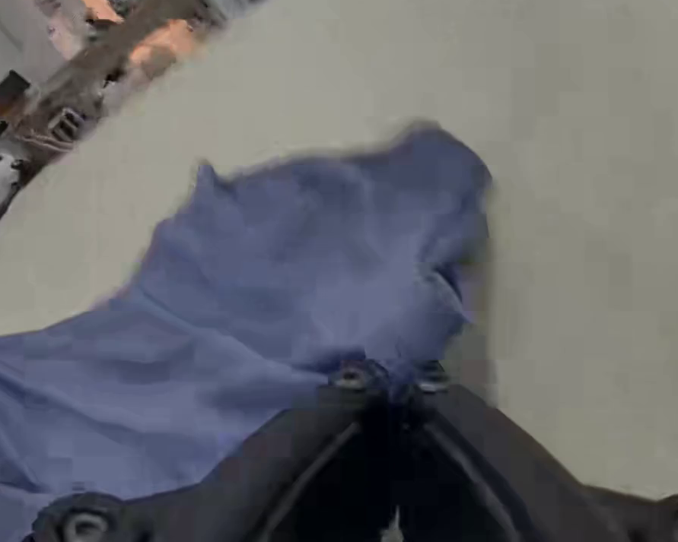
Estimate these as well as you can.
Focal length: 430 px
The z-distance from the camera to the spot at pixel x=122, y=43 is 142.9 cm.
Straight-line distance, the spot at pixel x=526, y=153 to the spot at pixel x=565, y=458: 16.7 cm.
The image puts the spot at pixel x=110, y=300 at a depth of 38.2 cm.
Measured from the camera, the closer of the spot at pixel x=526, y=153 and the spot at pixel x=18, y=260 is the spot at pixel x=526, y=153.
